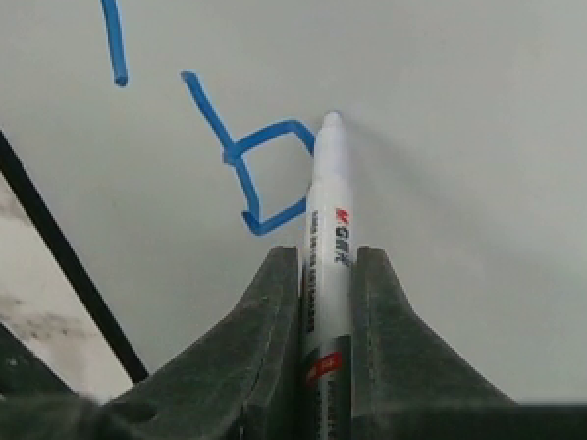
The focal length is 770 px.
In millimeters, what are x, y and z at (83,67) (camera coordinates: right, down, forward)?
(-53, -39, 199)

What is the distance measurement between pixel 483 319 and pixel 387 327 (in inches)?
5.28

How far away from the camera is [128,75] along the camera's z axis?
20.0cm

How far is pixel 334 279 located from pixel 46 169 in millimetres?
116

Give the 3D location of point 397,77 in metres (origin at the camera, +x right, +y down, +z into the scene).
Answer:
(0.027, -0.037, 0.195)

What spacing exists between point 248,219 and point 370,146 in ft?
0.134

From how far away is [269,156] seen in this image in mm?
209

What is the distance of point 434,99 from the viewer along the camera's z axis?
19.7cm

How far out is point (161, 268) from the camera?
0.229 metres

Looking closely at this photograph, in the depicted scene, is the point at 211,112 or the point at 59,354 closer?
the point at 211,112

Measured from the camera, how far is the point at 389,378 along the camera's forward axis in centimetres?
8.8

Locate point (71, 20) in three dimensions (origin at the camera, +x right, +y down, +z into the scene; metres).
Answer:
(-0.055, -0.050, 0.193)

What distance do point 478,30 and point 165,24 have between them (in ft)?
0.256

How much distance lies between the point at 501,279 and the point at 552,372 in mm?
40

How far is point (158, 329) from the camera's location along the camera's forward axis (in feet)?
0.786

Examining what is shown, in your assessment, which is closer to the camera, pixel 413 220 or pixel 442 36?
pixel 442 36

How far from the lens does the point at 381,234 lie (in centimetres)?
21.9

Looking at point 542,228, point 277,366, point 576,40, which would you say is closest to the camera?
point 277,366

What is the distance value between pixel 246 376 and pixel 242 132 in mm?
123

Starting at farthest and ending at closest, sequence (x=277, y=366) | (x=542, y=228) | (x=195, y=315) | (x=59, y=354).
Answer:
(x=59, y=354), (x=195, y=315), (x=542, y=228), (x=277, y=366)

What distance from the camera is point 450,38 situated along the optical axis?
189mm

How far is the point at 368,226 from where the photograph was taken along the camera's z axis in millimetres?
217

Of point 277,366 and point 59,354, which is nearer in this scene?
point 277,366
